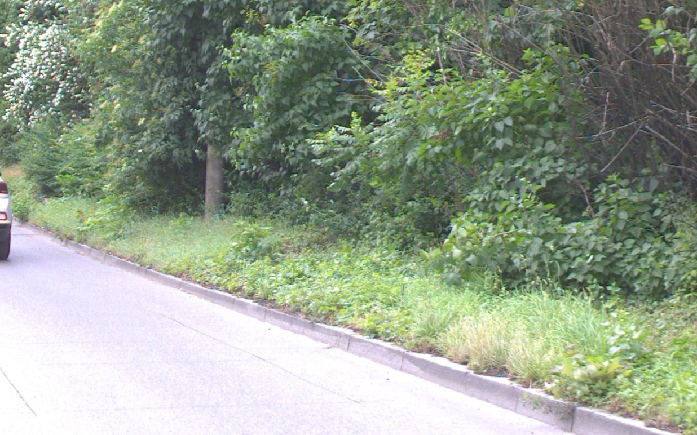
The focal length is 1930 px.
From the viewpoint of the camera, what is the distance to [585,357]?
11056 mm

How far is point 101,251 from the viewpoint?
2867cm

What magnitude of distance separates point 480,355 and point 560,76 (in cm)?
465

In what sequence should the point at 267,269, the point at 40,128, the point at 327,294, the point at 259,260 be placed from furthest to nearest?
the point at 40,128 > the point at 259,260 > the point at 267,269 > the point at 327,294

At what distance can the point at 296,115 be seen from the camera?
21.3 m

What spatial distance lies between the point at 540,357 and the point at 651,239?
346cm

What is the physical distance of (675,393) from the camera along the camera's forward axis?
10366 mm

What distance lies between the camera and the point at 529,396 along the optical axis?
37.5ft

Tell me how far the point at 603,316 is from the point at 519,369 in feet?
2.46

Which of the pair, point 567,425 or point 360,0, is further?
point 360,0

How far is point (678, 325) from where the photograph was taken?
13.8 meters

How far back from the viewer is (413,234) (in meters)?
19.7

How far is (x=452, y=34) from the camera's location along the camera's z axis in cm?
1897

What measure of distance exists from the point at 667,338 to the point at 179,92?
14.9 m

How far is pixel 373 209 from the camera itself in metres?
21.0

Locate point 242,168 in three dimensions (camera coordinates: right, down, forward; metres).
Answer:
(-1.47, -0.68, 26.83)

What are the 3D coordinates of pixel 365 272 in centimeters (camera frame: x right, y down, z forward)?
(15, 50, 1785)

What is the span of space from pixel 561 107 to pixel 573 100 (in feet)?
1.06

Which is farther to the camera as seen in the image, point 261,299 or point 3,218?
point 3,218

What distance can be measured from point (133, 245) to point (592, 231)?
12791mm

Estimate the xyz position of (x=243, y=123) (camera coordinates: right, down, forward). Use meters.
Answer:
(-1.35, -1.21, 24.99)

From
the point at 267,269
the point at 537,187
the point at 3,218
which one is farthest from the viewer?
the point at 3,218

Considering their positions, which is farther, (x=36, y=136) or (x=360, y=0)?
(x=36, y=136)
